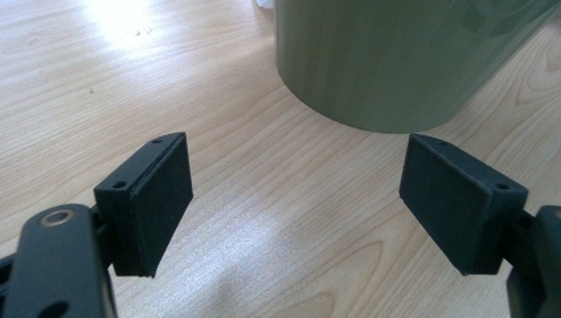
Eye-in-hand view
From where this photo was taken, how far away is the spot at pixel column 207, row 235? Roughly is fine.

15 cm

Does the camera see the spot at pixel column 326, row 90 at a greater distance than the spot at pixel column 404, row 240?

yes

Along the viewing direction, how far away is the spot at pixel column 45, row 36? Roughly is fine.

25 cm

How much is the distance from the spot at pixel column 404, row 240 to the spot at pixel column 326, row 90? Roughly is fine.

10 cm

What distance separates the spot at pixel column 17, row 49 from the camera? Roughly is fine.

23 cm

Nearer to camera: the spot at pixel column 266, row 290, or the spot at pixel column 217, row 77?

the spot at pixel column 266, row 290

